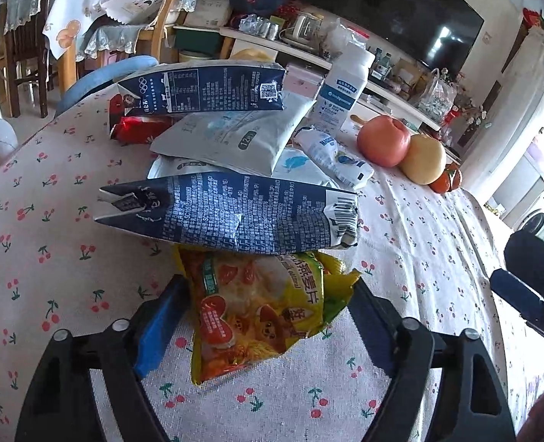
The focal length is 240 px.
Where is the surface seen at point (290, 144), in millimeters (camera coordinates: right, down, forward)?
(22, -86, 254)

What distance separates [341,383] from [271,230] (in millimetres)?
100

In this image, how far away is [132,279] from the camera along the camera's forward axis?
111mm

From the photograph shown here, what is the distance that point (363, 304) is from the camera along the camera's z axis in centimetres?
8.7

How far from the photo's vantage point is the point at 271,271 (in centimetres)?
9.9

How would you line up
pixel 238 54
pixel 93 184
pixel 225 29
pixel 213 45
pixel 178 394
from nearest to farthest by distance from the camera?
pixel 178 394, pixel 93 184, pixel 238 54, pixel 225 29, pixel 213 45

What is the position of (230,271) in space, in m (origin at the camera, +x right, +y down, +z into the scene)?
(-0.018, 0.022, 0.099)

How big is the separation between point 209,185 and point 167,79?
0.11 metres

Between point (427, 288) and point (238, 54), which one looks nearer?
point (427, 288)

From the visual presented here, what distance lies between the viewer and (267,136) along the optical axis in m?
0.15

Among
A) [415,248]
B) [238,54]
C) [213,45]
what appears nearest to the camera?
[415,248]

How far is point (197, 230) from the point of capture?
8.8 cm

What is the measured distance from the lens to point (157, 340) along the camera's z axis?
70 mm

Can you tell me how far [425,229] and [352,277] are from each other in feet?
0.70

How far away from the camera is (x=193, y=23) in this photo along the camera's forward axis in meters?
0.97

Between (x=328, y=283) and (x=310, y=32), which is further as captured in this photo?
(x=310, y=32)

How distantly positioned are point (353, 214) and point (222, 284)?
0.245ft

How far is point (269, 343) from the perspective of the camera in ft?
0.29

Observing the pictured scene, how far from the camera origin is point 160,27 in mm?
796

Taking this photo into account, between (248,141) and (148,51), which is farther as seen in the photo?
(148,51)

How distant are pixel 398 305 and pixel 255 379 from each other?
12.3 cm

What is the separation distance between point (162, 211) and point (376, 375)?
0.15 m

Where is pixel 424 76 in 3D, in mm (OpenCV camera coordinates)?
(1017, -939, 1083)
